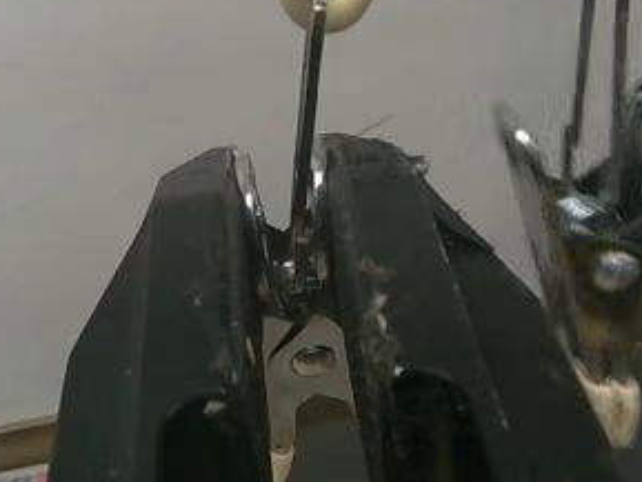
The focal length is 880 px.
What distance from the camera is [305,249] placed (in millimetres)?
94

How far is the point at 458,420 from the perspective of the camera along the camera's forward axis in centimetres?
6.7

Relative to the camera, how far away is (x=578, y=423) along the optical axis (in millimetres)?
67

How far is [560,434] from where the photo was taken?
0.07 m

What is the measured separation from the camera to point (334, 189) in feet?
0.29

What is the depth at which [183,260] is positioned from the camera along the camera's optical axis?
7.8 centimetres

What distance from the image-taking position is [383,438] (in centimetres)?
6.8

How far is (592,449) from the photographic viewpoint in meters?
0.07

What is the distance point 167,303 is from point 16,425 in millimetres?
838

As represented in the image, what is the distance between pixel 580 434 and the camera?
6.7 cm

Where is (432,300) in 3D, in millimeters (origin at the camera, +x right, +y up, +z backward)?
(9, -5, -72)

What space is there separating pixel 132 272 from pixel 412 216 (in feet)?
0.09

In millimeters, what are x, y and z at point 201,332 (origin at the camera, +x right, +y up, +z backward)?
(-10, -7, -71)

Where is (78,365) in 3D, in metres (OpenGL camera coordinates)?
(-0.020, -0.010, -0.073)
